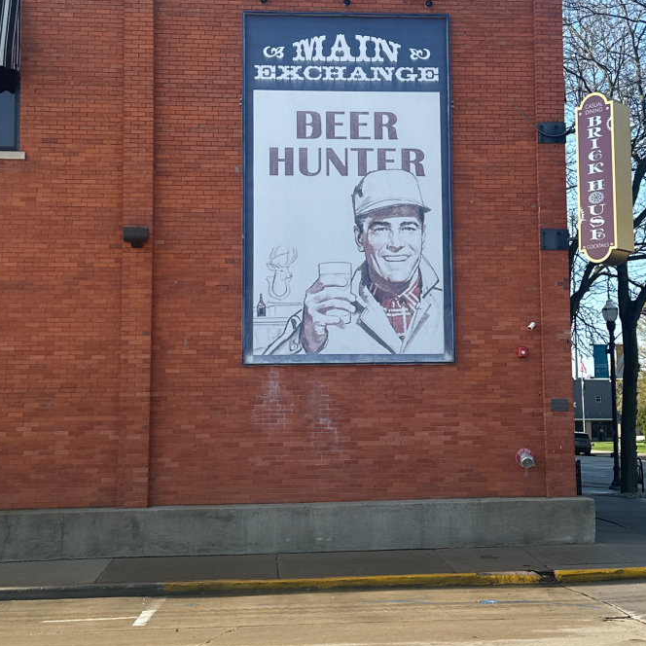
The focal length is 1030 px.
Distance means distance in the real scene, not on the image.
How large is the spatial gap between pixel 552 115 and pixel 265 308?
531cm

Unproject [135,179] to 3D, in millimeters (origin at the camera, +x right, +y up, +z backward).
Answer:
(-2729, 2099, -15147)

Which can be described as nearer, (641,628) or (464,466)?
(641,628)

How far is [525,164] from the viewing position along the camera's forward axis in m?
15.6

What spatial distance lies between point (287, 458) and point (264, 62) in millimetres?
5948

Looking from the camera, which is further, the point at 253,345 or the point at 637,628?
the point at 253,345

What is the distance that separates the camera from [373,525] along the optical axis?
49.0 ft

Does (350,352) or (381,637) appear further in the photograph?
(350,352)

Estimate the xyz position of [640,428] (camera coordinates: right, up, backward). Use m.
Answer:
(19.33, -6.43, -62.10)

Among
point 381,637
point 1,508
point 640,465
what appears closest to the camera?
point 381,637

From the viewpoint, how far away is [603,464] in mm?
45863

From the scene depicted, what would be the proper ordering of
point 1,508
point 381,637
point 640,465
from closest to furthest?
point 381,637
point 1,508
point 640,465

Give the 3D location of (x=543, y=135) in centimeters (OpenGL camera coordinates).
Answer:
(337, 286, -1550)

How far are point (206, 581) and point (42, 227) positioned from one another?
575cm

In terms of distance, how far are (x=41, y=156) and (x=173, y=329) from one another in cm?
320

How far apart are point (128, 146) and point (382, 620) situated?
7903 mm

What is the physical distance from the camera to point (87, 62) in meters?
15.5

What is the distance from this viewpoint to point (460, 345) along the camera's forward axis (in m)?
15.4

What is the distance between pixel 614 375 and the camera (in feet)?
95.1

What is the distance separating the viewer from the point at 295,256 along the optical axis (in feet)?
50.5

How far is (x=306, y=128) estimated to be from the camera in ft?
51.0

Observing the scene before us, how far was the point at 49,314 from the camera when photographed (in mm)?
15098

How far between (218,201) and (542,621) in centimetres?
776
